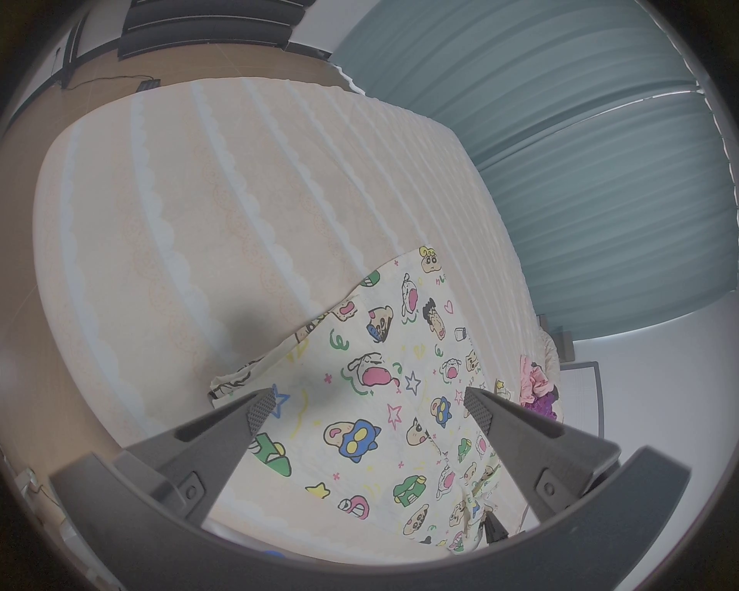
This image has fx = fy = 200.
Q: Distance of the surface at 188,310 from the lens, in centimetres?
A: 10.8 centimetres
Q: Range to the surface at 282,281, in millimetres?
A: 161 millimetres
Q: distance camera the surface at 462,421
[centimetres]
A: 28.8 centimetres
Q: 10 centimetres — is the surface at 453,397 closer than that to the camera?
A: no
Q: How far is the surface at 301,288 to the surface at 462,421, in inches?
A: 13.1 inches
